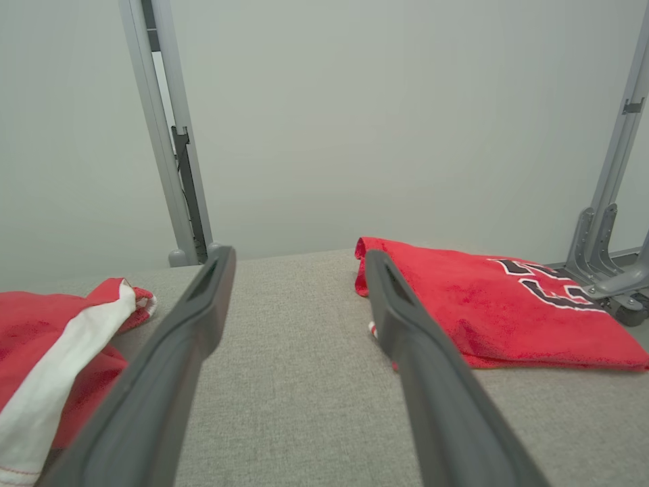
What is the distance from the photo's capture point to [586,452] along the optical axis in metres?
0.197

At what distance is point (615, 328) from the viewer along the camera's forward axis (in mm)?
275

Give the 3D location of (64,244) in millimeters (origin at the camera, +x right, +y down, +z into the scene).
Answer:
(-555, 2, 661)

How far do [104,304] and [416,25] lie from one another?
69.8 centimetres

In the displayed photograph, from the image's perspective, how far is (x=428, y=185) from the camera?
2.543ft

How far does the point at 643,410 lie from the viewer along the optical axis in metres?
0.224

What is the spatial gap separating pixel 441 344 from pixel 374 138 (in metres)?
0.682

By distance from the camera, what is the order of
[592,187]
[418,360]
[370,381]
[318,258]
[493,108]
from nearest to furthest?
1. [418,360]
2. [370,381]
3. [318,258]
4. [493,108]
5. [592,187]

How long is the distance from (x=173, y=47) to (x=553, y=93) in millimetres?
788

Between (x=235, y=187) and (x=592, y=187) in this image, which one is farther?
(x=592, y=187)

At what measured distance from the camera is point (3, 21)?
489 millimetres

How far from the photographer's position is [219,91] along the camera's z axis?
0.617 meters

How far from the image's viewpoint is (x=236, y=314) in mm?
312

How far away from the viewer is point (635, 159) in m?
0.813

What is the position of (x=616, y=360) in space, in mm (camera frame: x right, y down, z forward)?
(218, 87, 251)

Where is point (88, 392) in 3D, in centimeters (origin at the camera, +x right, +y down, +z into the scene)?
(-15.9, 10.1, 20.9)

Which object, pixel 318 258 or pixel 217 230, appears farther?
pixel 217 230

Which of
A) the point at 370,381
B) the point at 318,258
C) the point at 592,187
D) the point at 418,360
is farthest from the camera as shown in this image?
the point at 592,187

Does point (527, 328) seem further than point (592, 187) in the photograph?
No

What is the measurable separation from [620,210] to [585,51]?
0.428 meters

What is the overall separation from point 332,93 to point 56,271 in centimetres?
70.7

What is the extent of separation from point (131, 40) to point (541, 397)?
2.439 ft

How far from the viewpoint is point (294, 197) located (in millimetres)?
732
